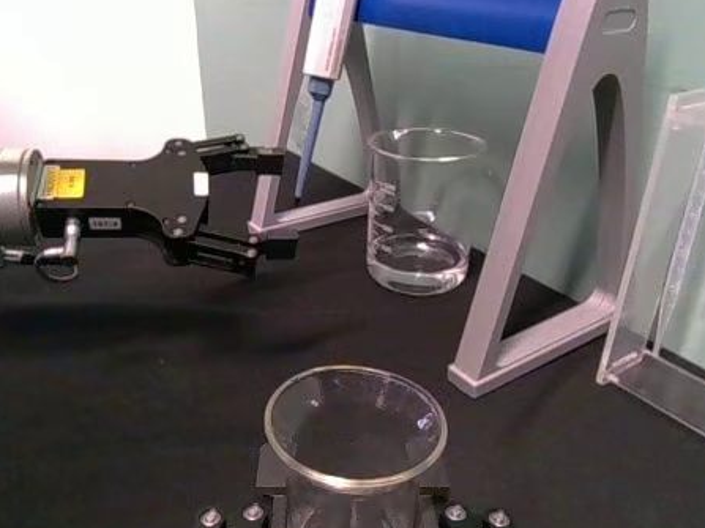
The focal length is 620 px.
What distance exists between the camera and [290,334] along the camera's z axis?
0.453 m

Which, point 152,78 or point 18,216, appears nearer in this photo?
point 18,216

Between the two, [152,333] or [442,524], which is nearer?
[442,524]

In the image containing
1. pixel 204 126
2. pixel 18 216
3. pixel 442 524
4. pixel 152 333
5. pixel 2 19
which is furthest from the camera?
pixel 204 126

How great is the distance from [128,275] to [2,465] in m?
0.221

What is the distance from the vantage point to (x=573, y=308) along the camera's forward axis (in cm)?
49.9

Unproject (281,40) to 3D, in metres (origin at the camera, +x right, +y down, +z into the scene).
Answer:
(-0.092, -0.288, 0.795)

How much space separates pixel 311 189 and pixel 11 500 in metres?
0.471

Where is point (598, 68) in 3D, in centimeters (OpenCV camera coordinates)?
(13.3, -10.6, 34.2)

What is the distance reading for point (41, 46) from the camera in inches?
36.44

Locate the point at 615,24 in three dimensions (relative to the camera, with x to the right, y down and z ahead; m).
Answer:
(0.140, -0.128, 0.336)

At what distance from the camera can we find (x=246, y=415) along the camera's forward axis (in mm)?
374

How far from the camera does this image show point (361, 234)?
61.5 centimetres

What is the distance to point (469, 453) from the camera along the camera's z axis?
353 mm

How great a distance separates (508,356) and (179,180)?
23.8 centimetres

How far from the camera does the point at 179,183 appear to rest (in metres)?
0.363

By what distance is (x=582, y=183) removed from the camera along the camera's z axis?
47.9 centimetres

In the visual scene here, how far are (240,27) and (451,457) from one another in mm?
735

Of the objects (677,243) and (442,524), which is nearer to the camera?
(442,524)

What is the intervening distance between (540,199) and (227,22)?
2.336 ft

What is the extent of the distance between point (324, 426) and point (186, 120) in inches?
39.82

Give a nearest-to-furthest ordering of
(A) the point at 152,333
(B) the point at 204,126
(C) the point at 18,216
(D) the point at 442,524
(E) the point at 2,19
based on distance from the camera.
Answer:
(D) the point at 442,524 < (C) the point at 18,216 < (A) the point at 152,333 < (E) the point at 2,19 < (B) the point at 204,126

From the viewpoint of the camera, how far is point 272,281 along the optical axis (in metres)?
0.523
